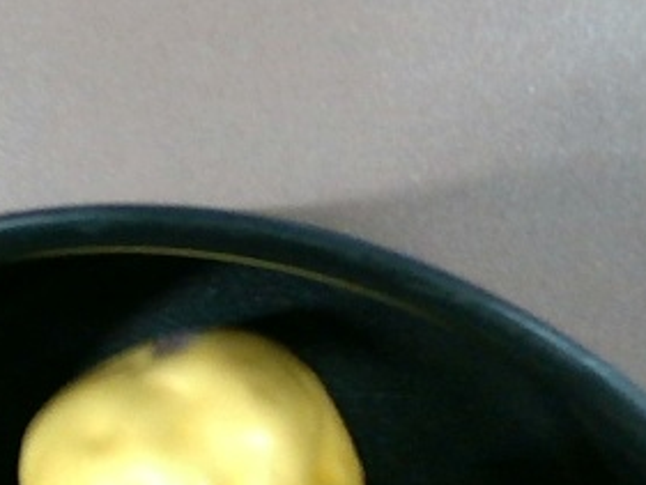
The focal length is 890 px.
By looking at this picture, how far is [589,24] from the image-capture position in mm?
172

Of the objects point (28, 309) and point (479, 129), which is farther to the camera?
point (479, 129)

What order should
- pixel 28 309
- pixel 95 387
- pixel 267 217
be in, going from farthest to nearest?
1. pixel 267 217
2. pixel 28 309
3. pixel 95 387

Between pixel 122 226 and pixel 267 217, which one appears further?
pixel 267 217

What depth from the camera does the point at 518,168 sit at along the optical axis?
17.5 cm

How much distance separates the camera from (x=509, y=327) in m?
0.158

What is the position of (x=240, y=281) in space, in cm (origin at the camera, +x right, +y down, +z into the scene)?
(-1.4, 0.6, 14.8)

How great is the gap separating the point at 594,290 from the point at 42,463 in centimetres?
10.9

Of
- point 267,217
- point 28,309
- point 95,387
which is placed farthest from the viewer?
point 267,217

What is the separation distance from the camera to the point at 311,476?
119 millimetres

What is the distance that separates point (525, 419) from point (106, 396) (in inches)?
2.83

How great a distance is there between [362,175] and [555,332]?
0.046m

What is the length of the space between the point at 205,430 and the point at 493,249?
0.081 metres

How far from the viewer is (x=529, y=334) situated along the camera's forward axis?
15.9cm

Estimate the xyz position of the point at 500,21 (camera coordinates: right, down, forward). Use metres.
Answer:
(0.033, -0.042, 0.173)

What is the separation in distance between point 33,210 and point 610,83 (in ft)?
0.369

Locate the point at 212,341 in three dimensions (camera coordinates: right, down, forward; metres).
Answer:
(-0.015, 0.014, 0.122)

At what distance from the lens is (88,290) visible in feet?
0.476

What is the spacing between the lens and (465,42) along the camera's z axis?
0.568ft

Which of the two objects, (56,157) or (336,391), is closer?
(336,391)

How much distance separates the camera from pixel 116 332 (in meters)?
0.147

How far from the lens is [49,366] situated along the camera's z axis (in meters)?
0.147

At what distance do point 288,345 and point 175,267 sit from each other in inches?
0.90
